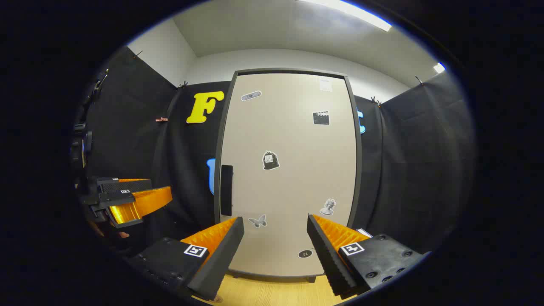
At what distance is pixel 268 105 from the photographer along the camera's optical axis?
1.159ft

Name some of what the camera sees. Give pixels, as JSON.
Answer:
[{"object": "light wooden table", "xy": [263, 293]}]

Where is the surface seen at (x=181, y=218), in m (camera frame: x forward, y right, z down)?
(0.734, -0.669, 0.519)

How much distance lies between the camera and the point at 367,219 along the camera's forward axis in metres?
0.837

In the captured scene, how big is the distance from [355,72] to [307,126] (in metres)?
1.576

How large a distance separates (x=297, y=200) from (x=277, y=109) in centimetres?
27.1

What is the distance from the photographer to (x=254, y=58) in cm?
110.1

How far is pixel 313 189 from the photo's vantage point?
0.310 metres

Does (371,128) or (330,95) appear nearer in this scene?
(330,95)

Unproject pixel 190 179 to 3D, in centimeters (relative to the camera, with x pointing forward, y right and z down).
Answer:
(78.7, -55.8, 17.8)

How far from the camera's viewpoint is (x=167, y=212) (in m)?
0.703

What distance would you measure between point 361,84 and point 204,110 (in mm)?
1560

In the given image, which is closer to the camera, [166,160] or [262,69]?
[262,69]

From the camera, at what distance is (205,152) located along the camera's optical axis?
0.820 m

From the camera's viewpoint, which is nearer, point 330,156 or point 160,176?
point 330,156

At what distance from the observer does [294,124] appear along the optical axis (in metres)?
0.336

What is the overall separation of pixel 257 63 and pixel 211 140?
1.036m

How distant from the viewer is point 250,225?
1.037 ft
